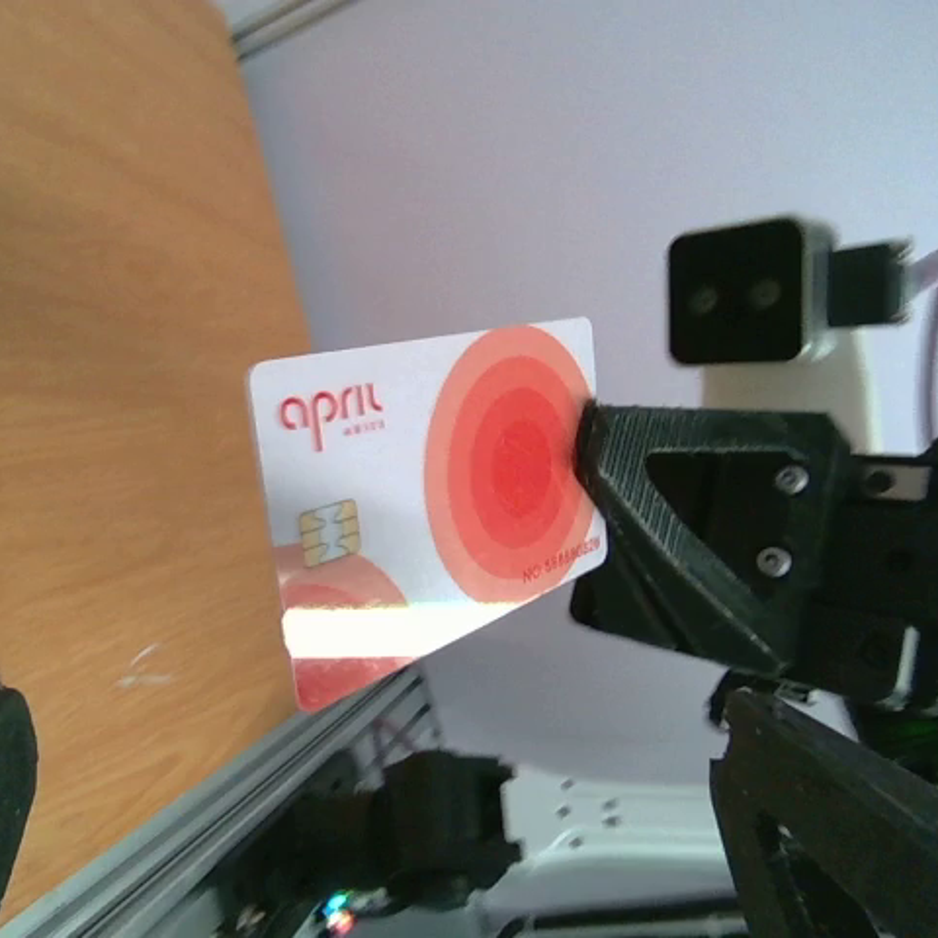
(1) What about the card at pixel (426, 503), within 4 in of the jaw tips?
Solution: Yes
